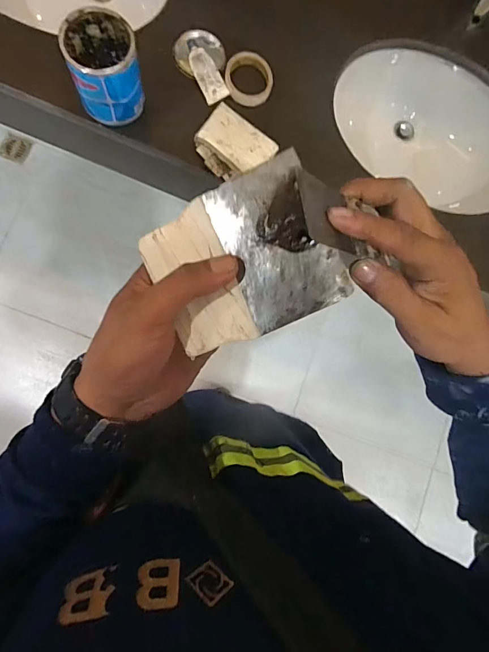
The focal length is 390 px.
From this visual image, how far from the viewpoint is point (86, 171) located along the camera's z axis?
152.4 cm

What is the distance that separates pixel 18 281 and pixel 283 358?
100.9 centimetres

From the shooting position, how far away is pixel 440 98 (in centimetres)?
92.8

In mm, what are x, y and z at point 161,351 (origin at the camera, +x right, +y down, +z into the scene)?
(-48, 14, 227)

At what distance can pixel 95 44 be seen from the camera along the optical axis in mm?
640

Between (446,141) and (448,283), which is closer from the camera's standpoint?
(448,283)

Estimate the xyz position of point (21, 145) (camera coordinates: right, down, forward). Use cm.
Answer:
(-84.1, -67.9, 148.6)

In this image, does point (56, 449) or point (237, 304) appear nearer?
point (237, 304)

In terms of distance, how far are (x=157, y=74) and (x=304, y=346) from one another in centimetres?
100.3

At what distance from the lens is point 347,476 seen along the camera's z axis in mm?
1524

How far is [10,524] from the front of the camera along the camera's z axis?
0.27m

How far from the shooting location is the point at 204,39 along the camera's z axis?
72.7cm

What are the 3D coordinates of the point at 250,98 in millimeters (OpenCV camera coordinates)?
(11, -423, 735)

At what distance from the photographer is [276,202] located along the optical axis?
22.3 centimetres

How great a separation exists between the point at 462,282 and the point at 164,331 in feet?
0.63

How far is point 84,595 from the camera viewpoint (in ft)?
0.73

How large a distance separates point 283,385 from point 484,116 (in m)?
1.03

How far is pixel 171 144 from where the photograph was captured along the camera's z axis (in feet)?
2.90

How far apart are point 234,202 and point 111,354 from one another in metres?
0.11

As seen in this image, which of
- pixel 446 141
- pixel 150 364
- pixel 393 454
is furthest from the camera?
pixel 393 454

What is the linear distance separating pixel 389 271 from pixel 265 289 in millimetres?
84

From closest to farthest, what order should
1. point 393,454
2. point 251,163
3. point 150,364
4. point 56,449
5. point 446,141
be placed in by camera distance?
point 150,364, point 56,449, point 251,163, point 446,141, point 393,454

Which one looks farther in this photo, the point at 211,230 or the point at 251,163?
the point at 251,163
